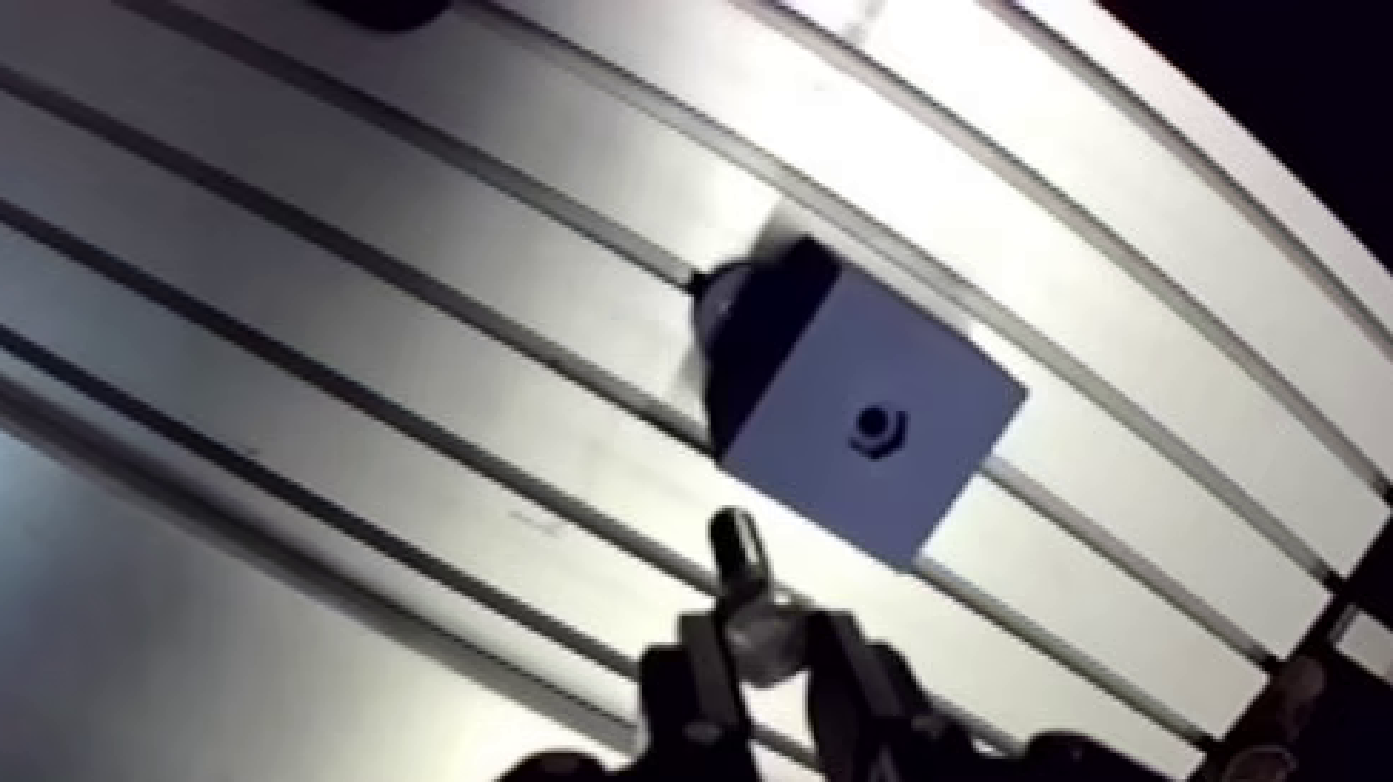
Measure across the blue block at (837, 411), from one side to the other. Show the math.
Physical span: about 7.4 cm
Edge pixels: (782, 500), (907, 302)
Apparent span = sqrt((907 - 782)^2 + (500 - 302)^2) = 234 px
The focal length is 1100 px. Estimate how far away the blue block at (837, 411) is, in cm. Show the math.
Distance from the camera = focal length * physical span / apparent span = 1100 * 7.4 / 234 = 34.8 cm
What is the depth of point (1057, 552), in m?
0.421
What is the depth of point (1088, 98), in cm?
34.5
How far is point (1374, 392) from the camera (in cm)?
38.0
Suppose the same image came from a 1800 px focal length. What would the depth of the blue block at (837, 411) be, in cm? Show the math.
Distance from the camera = focal length * physical span / apparent span = 1800 * 7.4 / 234 = 56.9 cm
